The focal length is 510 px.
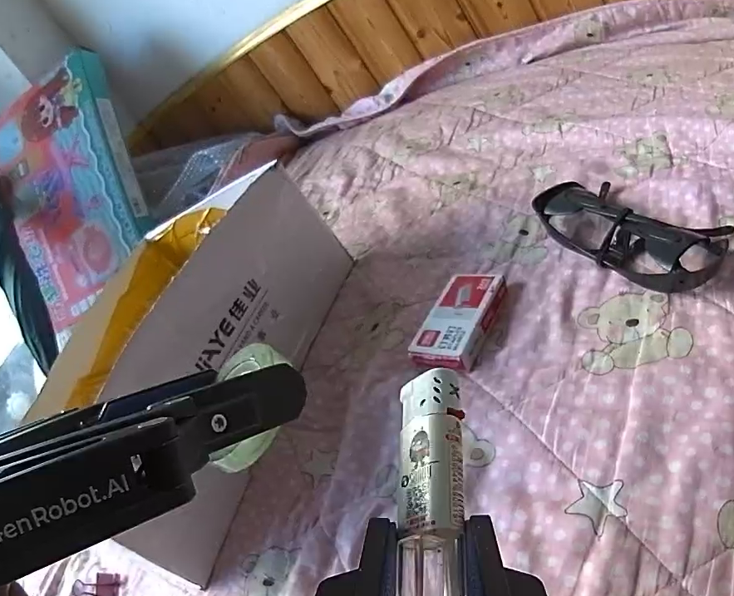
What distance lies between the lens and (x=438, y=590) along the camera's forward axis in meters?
0.10

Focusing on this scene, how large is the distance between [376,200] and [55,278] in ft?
2.33

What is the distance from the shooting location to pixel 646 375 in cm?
22.1

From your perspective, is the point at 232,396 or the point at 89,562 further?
the point at 89,562

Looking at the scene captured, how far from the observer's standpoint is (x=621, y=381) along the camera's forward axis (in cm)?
22.7

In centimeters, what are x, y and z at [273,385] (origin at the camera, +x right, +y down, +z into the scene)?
(-3.0, 2.7, 15.9)

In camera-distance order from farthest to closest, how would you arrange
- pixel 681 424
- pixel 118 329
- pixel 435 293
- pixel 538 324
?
pixel 118 329 → pixel 435 293 → pixel 538 324 → pixel 681 424

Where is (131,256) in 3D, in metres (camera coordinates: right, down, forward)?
(-0.259, -0.055, 0.524)

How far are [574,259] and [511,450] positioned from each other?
142mm

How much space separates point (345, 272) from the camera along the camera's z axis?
1.509 ft

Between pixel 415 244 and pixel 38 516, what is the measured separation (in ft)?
1.24

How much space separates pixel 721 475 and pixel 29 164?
1.11m

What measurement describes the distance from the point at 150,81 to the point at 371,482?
38.69 inches

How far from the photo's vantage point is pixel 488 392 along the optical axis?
27.0cm

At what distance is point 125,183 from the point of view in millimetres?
838

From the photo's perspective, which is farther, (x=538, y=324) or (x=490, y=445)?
(x=538, y=324)

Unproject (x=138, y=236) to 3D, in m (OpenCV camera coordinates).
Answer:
(-0.401, -0.122, 0.838)

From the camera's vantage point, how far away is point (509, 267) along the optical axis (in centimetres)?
34.3

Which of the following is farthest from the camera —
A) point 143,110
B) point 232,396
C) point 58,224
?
point 143,110

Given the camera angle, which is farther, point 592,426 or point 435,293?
point 435,293

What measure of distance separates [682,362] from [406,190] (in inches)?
14.08

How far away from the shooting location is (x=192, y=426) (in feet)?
0.41

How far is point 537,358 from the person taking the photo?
0.27 metres
